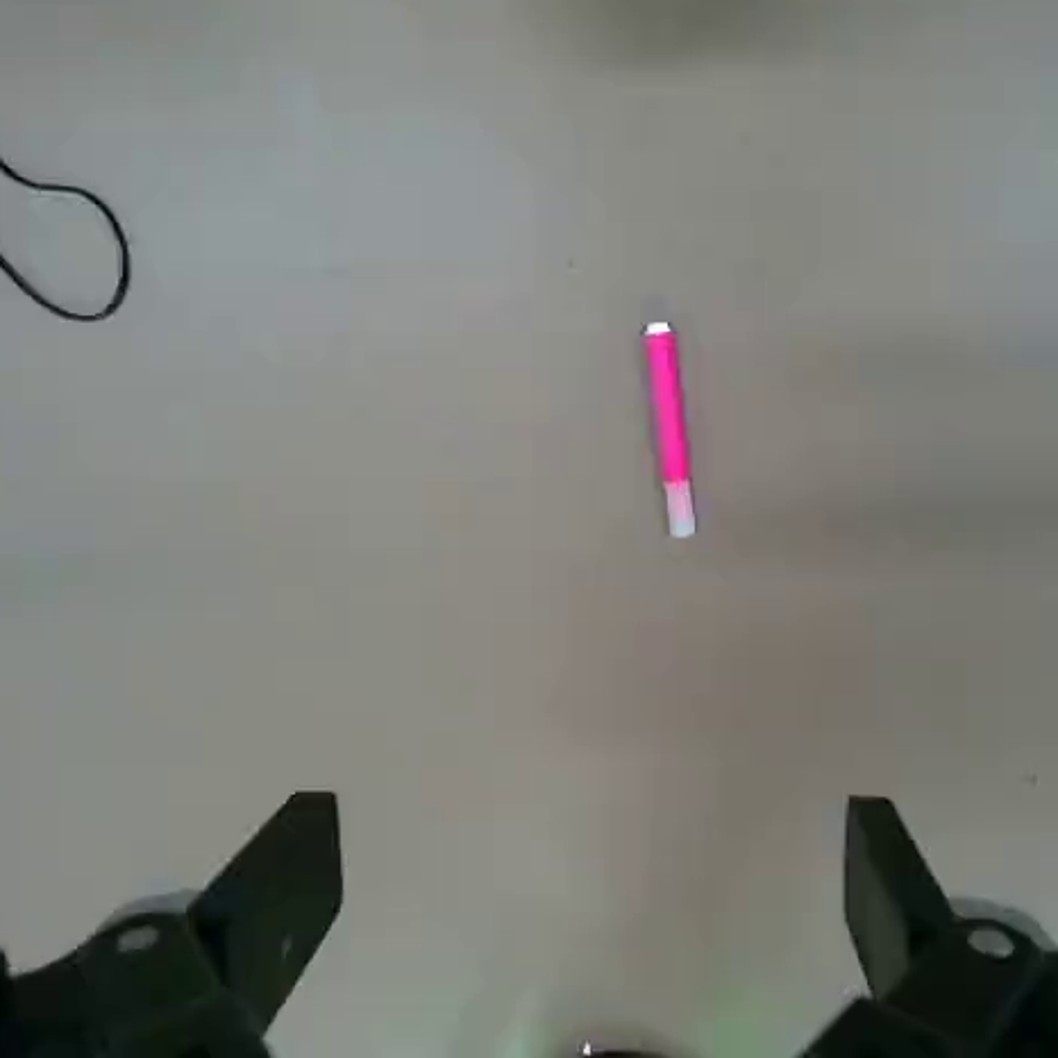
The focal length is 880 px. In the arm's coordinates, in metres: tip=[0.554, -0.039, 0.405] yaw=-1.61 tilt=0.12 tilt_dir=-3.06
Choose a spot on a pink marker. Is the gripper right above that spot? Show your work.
Pink marker: pixel (668, 400)
Where the gripper would land: (633, 450)
Offset right in the picture ~ 0.022 m
Offset up in the picture ~ 0.032 m
Picture right, in the arm's axes = (cos(yaw), sin(yaw)) = (cos(-1.61), sin(-1.61)) = (-0.039, -0.999)
Picture up, in the arm's axes = (-sin(yaw), cos(yaw)) = (0.999, -0.039)
Move = offset right * picture right + offset up * picture up = 0.022 * (-0.039, -0.999) + 0.032 * (0.999, -0.039) = (0.031, -0.023) m
Target = tip + move = (0.554, -0.039) + (0.031, -0.023) = (0.585, -0.062) m
Length of the move = sqrt(0.031**2 + (-0.023)**2) = 0.039 m
Lined up (within 0.02 m)? 0.039 >= 0.02, so no
